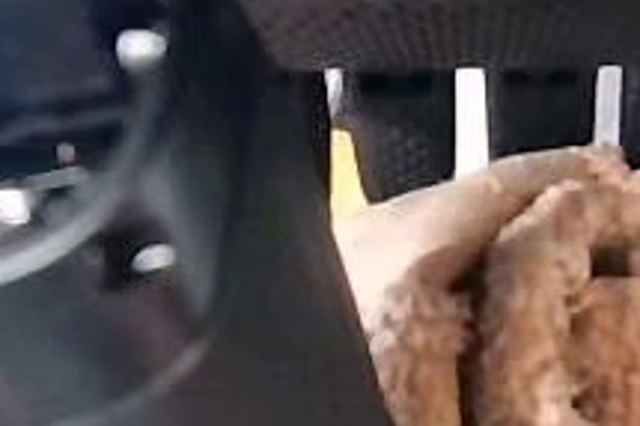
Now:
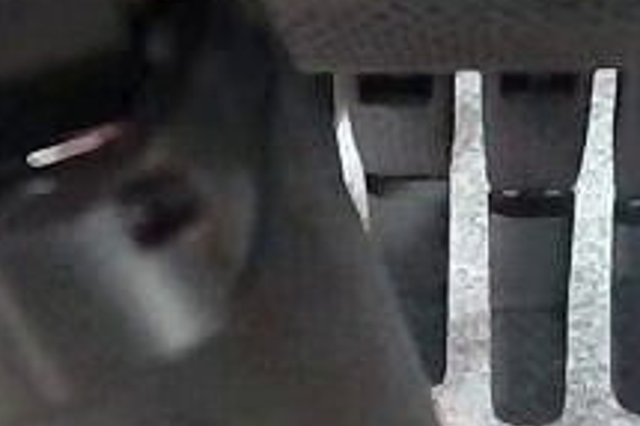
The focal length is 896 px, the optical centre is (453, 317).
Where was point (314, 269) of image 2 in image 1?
on the gripper
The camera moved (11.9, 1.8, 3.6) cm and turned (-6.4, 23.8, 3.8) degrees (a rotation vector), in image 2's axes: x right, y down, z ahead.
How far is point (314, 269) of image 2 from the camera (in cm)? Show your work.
Match in image 1: it moves with the camera, so can't triangulate
Estimated depth: about 7.1 cm
